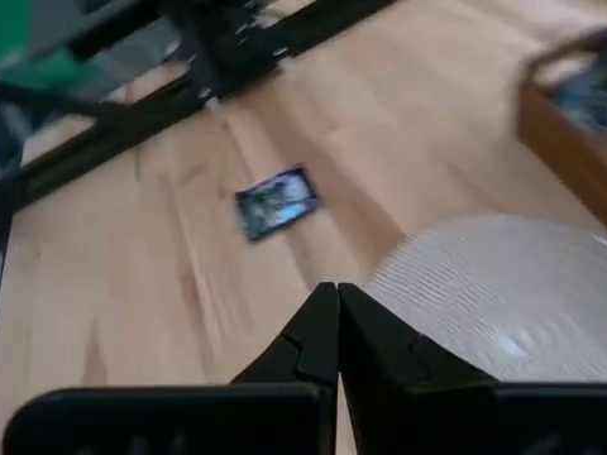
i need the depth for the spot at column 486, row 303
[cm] It's about 26.3 centimeters away.
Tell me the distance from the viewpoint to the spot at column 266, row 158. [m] It's roughly 0.444 meters from the lens.
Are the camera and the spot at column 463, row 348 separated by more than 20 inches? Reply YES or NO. NO
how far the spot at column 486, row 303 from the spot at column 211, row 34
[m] Somewhere around 0.425 meters.
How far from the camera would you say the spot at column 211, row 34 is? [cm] Roughly 49.0 centimeters.
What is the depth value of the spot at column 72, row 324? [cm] Roughly 38.8 centimeters from the viewpoint.
